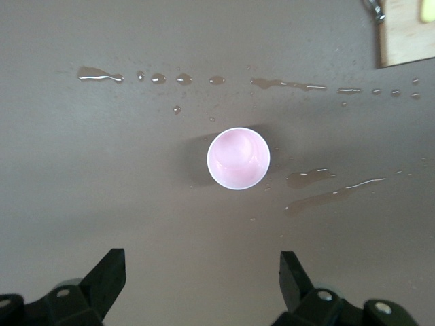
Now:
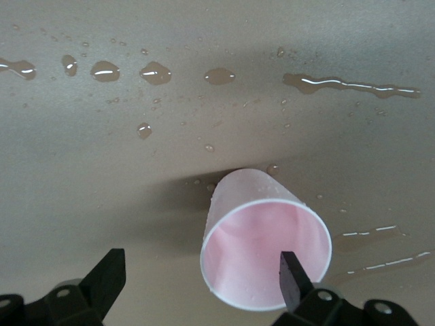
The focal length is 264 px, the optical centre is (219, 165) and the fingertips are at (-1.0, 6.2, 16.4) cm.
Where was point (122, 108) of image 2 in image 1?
[166, 97]
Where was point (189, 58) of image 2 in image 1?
[201, 71]
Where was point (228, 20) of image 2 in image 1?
[221, 52]
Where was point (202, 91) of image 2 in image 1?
[208, 88]
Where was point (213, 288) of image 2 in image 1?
[215, 179]
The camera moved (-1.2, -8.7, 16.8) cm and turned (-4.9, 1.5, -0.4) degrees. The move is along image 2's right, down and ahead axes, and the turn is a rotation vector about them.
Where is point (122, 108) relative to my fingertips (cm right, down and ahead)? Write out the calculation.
In image 1: (166, 97)
Lens distortion: small
Without the rotation = (166, 97) rotated by (4.9, -1.5, 0.4) degrees = (158, 71)
Shift in y = 71 - 108 = -37 px
Pixels from centre = 71 - 165 = -94 px
Depth = (focal length * move down - pixels from centre * move ahead) / shift = (264 * (-8.7) - (-94) * 16.8) / (-37) = (-2296.8 - (-1579.2)) / (-37) = -717.6 / (-37) = 19.4 cm
Right of the camera = (x - centre x) * depth / focal length = (122 - 219) * 19.4 / 264 = -7.1 cm
Down from the camera = (y - centre y) * depth / focal length = (108 - 165) * 19.4 / 264 = -4.2 cm
From the fingertips = (right, down, depth) - fingertips = (-7.1, -4.2, 19.4) - (-1.0, 6.2, 16.4) = (-6.1, -10.4, 3.0) cm
Would closing now pinch that exact spot? no
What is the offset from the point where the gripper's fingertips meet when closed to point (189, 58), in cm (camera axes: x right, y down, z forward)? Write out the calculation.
In image 1: (201, 71)
Lens distortion: small
Without the rotation = (201, 71) rotated by (4.9, -1.5, 0.4) degrees = (194, 44)
Shift in y = 44 - 58 = -14 px
Pixels from centre = 44 - 165 = -121 px
Depth = (focal length * move down - pixels from centre * move ahead) / shift = (264 * (-8.7) - (-121) * 16.8) / (-14) = (-2296.8 - (-2032.8)) / (-14) = -264 / (-14) = 18.9 cm
Right of the camera = (x - centre x) * depth / focal length = (189 - 219) * 18.9 / 264 = -2.1 cm
Down from the camera = (y - centre y) * depth / focal length = (58 - 165) * 18.9 / 264 = -7.7 cm
From the fingertips = (right, down, depth) - fingertips = (-2.1, -7.7, 18.9) - (-1.0, 6.2, 16.4) = (-1.1, -13.9, 2.5) cm
Would closing now pinch that exact spot? no
